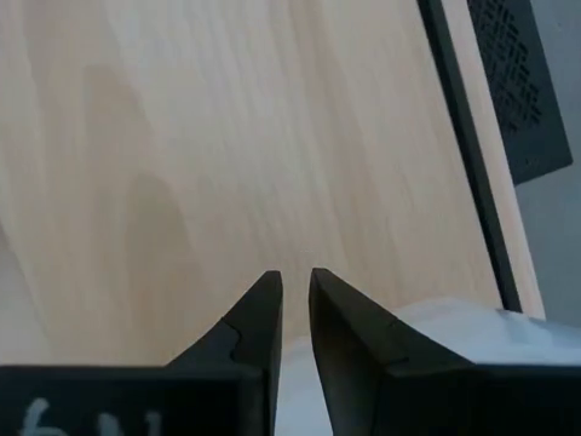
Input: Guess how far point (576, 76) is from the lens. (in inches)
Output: Depth: 38.0 in.
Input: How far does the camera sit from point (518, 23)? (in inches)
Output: Approximately 20.5 in.
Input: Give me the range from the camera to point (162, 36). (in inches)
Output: Close to 6.3 in.
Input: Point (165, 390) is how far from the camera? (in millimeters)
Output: I'd say 33 mm.
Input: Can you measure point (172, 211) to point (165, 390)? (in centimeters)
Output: Approximately 13.8 cm.
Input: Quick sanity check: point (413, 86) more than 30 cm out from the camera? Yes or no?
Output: no
